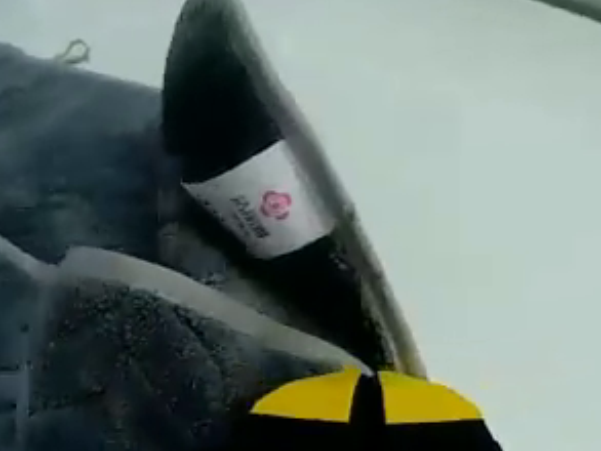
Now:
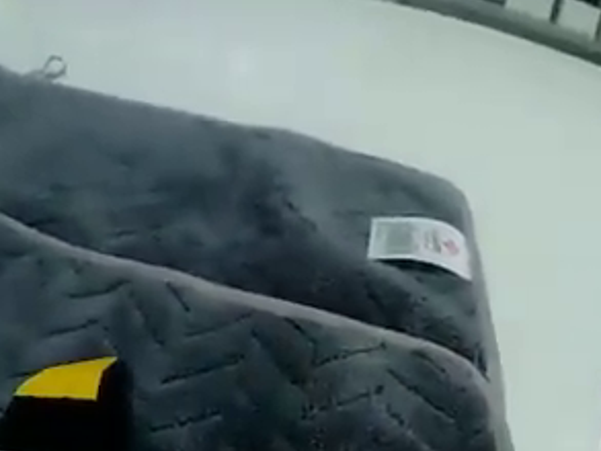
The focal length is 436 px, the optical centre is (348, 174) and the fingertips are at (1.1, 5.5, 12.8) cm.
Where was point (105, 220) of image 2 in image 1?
[82, 220]
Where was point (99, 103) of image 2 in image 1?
[111, 89]
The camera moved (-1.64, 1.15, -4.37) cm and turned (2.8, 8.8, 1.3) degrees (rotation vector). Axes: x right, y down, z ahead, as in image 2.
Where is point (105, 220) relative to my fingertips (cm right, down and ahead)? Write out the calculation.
Same point in image 1: (82, 220)
Lens distortion: too large to triangulate
Estimated depth ≈ 17.5 cm
Right of the camera ≈ -11.1 cm
Down from the camera ≈ 2.1 cm
From the fingertips = (right, down, depth) - fingertips = (-11.1, 2.1, 17.5) - (1.1, 5.5, 12.8) = (-12.2, -3.4, 4.7) cm
Would closing now pinch that exact spot? no
